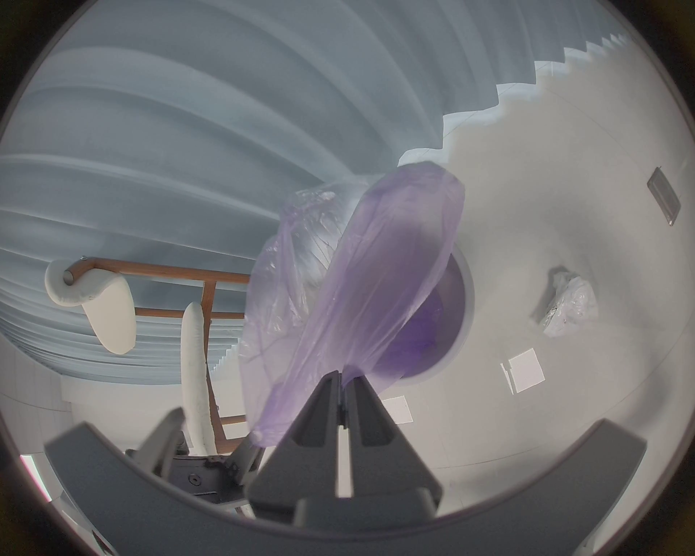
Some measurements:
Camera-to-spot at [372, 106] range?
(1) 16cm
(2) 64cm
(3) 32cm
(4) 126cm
(3)

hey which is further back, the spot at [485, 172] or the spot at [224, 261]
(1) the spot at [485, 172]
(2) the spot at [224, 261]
(2)

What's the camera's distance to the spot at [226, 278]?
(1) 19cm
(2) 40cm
(2)

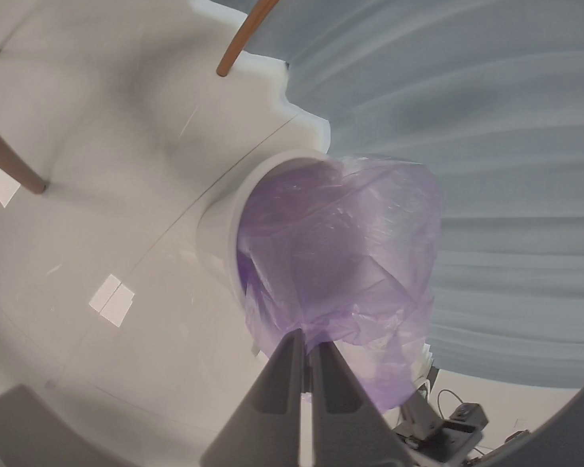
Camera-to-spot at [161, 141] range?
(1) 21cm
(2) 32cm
(2)

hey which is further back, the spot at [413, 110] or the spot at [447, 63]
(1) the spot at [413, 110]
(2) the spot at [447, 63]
(1)

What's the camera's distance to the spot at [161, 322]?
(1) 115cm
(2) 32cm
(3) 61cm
(2)

